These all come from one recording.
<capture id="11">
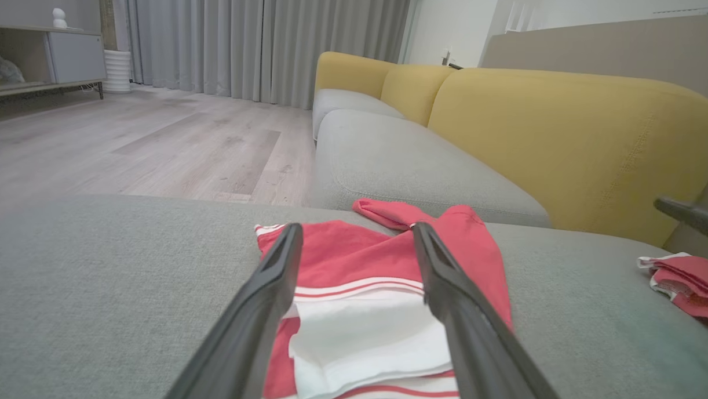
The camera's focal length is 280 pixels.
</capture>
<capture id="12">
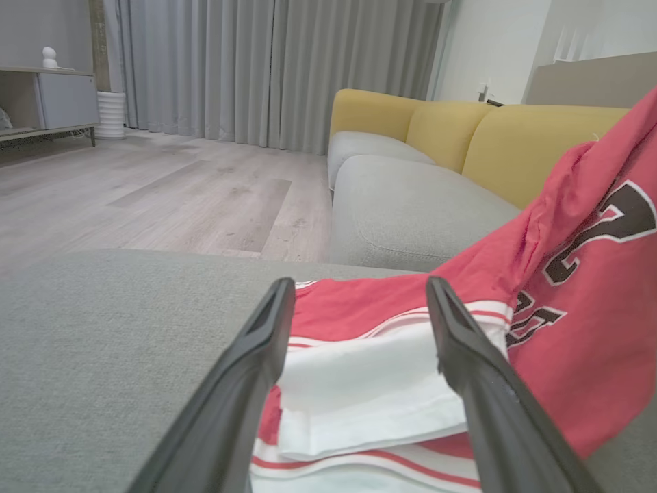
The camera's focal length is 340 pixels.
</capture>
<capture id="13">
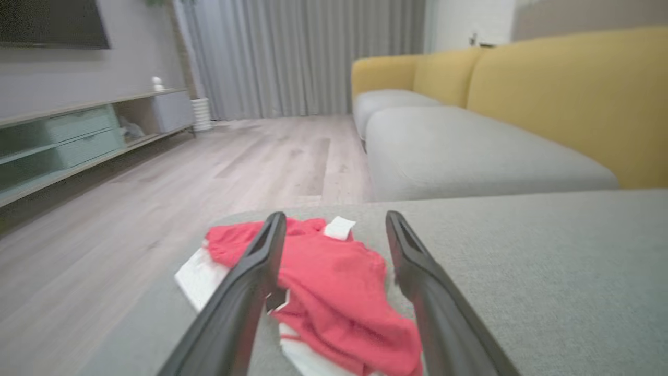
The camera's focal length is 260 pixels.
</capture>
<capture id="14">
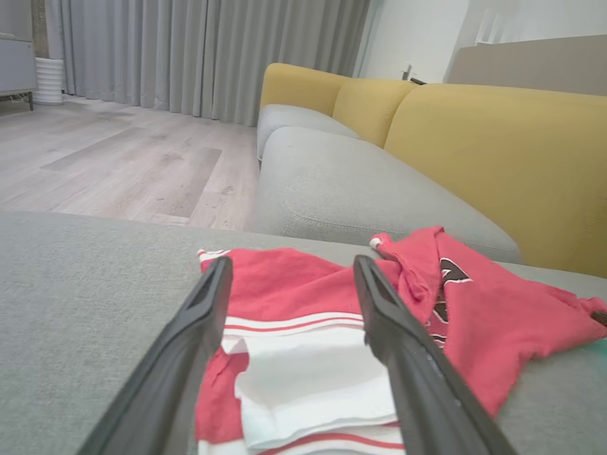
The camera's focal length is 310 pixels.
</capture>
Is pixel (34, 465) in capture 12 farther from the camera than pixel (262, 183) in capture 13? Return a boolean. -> false
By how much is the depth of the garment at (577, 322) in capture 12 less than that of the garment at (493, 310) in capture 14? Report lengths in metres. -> 0.10
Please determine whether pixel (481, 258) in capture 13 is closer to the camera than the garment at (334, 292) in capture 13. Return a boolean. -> false
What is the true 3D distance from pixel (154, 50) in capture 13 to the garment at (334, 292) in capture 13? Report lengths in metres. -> 3.36
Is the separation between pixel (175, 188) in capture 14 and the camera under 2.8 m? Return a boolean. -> true
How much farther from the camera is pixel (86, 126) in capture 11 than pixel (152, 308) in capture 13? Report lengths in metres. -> 1.34
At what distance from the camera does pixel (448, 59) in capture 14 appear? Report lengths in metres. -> 1.71
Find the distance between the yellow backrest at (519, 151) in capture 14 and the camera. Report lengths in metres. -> 0.82
